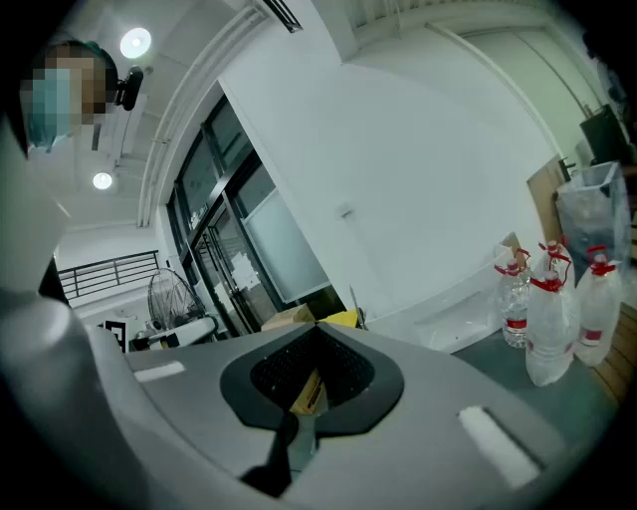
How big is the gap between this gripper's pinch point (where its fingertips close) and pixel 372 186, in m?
0.958

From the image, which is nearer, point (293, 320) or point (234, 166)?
point (293, 320)

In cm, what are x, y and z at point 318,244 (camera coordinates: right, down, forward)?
(-1.9, -5.6, 110.7)

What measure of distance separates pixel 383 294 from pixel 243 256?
174.3 centimetres

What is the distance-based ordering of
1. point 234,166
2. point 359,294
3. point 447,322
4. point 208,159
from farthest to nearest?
point 208,159, point 234,166, point 359,294, point 447,322

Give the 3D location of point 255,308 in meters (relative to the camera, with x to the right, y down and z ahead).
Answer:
(-0.950, 0.819, 2.013)

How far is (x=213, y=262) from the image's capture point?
215.5 cm

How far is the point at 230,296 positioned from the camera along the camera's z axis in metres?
2.128

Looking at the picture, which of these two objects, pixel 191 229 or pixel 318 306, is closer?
pixel 318 306

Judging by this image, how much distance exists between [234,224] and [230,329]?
196.4 centimetres

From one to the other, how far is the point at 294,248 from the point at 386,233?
0.966 m

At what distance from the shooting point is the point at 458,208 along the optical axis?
2.257 feet

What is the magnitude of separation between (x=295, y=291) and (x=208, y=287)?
1.966 meters

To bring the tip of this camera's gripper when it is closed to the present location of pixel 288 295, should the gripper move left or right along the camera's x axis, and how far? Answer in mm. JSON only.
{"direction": "left", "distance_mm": 382}

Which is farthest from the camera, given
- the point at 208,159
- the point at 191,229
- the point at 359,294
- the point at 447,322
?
the point at 191,229

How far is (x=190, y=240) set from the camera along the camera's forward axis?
2.312 meters

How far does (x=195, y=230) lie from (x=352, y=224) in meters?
2.677

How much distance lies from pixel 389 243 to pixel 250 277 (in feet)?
5.759

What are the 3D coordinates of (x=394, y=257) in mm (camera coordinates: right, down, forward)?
(476, 35, 909)

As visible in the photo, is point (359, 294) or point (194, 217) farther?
point (194, 217)

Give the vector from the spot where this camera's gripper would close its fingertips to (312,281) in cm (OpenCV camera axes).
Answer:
(-8.3, 25.6, 145.7)

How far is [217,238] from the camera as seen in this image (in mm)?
2076

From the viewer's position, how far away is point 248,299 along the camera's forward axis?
2.035m

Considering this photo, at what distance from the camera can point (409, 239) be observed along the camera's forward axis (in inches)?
33.49

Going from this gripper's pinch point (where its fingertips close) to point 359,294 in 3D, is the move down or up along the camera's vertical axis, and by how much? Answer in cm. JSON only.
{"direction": "down", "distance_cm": 25.5}

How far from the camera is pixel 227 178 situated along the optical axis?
1642mm

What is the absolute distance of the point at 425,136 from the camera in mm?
667
